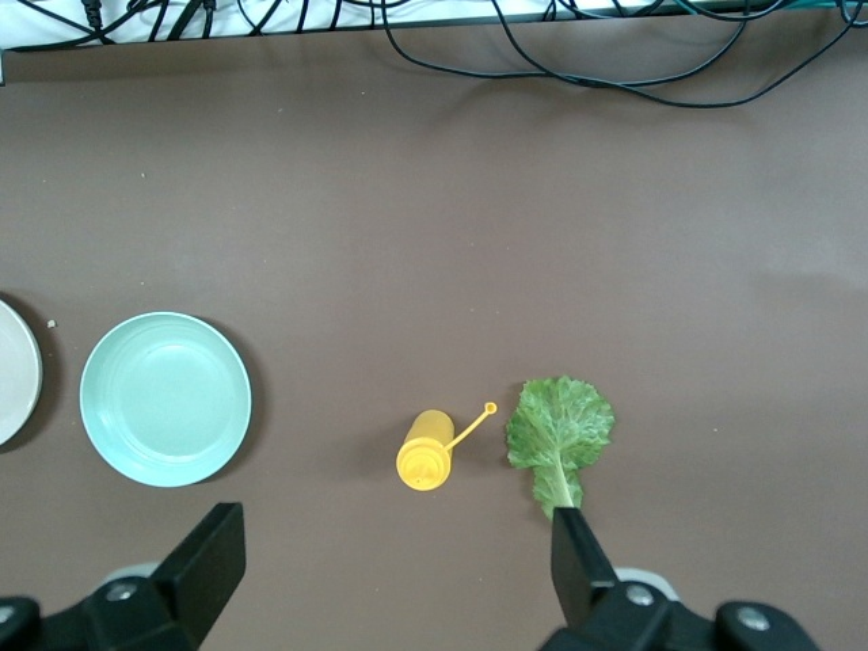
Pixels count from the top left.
<question>Want to know: the lettuce leaf or the yellow squeeze bottle, nearer the gripper tips?</question>
<answer>The yellow squeeze bottle.</answer>
